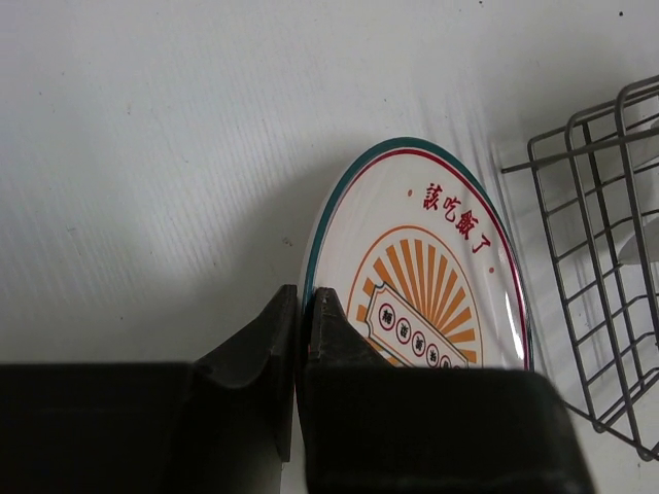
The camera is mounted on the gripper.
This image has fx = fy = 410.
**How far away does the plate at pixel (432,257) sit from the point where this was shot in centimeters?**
Roughly 21.1 cm.

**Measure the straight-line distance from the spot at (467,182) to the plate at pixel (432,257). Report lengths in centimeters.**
Roughly 4.9 cm.

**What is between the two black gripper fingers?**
A white plate with a green and red rim

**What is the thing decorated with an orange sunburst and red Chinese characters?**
A plate

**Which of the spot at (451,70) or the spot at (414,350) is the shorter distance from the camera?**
The spot at (414,350).

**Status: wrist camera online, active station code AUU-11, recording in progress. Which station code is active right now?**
The active station code is AUU-11.

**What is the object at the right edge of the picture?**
A metal wire basket or rack

